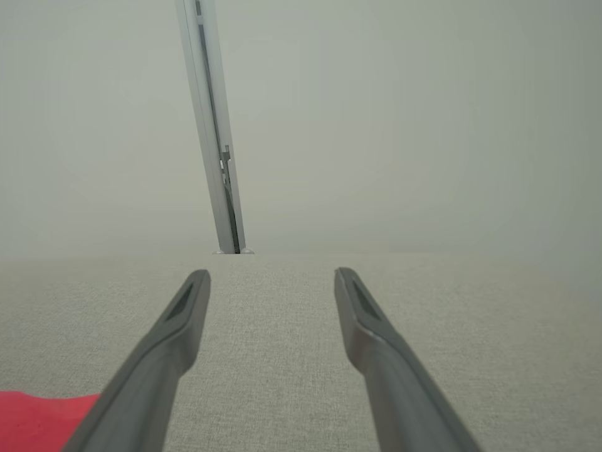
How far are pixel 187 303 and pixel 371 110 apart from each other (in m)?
0.63

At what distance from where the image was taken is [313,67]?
2.038 feet

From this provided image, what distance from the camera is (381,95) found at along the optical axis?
62.9 cm

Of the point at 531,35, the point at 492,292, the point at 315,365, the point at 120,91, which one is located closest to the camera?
the point at 315,365

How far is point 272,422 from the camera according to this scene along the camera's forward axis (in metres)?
0.20

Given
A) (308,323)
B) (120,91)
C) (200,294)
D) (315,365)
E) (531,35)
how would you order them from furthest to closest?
1. (120,91)
2. (531,35)
3. (308,323)
4. (315,365)
5. (200,294)

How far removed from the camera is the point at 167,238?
778mm

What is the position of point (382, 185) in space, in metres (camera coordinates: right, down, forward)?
(0.169, -0.084, 0.689)

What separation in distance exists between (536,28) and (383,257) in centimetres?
48.6

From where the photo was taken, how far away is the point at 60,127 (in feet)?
2.28

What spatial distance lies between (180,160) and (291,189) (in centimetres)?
26.2

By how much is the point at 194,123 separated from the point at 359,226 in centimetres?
43.0

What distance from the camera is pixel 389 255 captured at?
454mm

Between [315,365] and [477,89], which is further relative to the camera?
[477,89]

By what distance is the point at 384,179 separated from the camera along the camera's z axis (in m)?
0.68

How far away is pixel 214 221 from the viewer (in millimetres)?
751

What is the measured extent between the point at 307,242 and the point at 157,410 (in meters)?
0.70

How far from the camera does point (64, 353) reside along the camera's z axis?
26.1 cm

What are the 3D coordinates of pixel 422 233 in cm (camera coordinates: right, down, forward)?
(26.7, 1.8, 71.9)

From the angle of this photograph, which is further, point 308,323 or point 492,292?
point 492,292

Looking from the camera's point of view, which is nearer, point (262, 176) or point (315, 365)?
point (315, 365)

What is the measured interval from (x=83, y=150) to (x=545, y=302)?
2.963 feet

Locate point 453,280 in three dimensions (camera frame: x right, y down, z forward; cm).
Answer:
(17.8, 6.5, 37.9)
